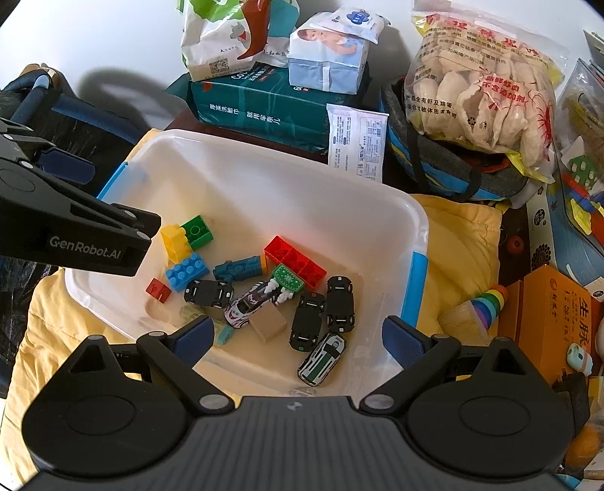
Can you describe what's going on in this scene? A robot gripper is held over a white plastic bin containing toy cars and colourful building blocks. The bin rests on yellow fabric, and around it are packages, bags and more toys.
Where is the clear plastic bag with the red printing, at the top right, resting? It is resting on top of a dark bag with blue trim.
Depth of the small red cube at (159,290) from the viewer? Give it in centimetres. Approximately 30.0 centimeters.
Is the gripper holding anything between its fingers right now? No, it's empty.
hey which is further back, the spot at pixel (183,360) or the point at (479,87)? The point at (479,87).
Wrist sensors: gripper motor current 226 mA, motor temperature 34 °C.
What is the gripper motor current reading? 226 mA
